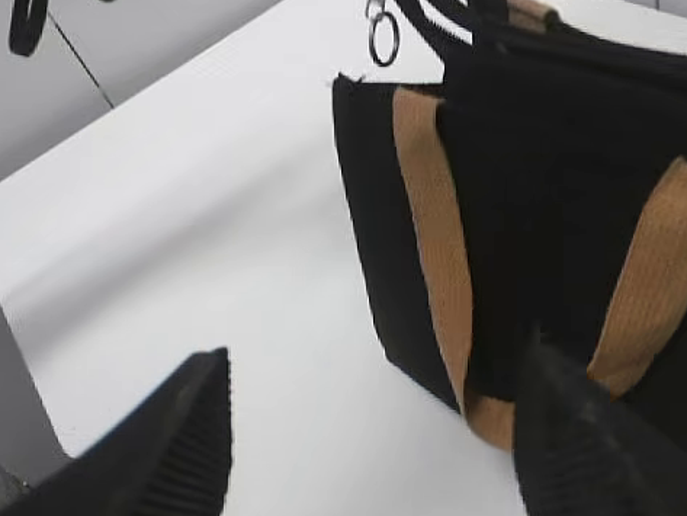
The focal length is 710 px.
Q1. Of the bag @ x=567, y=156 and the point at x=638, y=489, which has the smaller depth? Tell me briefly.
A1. The nearer one is the point at x=638, y=489.

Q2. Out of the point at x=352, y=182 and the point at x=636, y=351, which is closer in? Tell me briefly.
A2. I'd say the point at x=636, y=351.

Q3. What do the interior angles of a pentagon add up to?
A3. 540 degrees

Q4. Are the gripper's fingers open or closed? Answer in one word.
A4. Open

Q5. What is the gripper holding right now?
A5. The gripper isn't holding anything.

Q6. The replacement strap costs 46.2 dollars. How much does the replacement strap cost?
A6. The replacement strap costs 46.2 dollars.

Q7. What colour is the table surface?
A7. The table surface is white.

